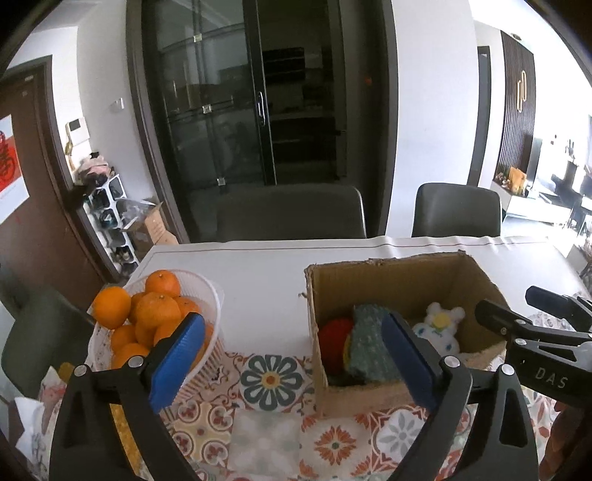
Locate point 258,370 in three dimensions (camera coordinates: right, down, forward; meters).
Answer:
(-0.054, 0.182, 0.312)

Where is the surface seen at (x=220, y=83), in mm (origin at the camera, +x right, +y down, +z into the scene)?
(-429, -992, 1024)

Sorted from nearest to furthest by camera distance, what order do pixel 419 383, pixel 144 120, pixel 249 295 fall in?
1. pixel 419 383
2. pixel 249 295
3. pixel 144 120

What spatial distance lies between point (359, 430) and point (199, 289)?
34.3 centimetres

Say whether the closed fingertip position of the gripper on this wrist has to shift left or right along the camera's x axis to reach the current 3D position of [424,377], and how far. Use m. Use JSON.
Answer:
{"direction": "right", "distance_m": 0.051}

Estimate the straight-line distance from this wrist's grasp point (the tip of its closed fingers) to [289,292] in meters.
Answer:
0.306

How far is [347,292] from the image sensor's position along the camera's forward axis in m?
0.285

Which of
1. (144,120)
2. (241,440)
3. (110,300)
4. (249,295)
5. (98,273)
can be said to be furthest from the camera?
(98,273)

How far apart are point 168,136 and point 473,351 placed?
68.33 inches

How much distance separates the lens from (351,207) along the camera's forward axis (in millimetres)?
529

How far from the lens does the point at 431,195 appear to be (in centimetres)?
54.1

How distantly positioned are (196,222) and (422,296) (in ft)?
5.539

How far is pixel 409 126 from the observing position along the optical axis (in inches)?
40.79

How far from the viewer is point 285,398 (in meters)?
0.274

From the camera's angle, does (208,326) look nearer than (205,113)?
Yes

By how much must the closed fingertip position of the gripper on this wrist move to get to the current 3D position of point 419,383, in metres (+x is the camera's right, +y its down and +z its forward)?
(0.051, 0.018, -0.061)

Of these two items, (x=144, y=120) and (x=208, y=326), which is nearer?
(x=208, y=326)

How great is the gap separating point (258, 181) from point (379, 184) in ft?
2.634

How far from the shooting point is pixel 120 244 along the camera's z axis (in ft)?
4.633

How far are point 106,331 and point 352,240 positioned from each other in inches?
22.58

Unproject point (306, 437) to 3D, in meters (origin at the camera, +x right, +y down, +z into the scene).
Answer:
(0.017, 0.245, 0.225)

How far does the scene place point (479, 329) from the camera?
220mm

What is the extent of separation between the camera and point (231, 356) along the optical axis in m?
0.332

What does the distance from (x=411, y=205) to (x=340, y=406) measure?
57.81 inches

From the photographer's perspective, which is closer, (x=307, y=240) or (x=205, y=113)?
(x=307, y=240)

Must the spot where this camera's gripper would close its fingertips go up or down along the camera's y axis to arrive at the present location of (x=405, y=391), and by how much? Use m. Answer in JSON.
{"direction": "down", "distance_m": 0.102}

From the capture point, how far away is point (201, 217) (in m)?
1.635
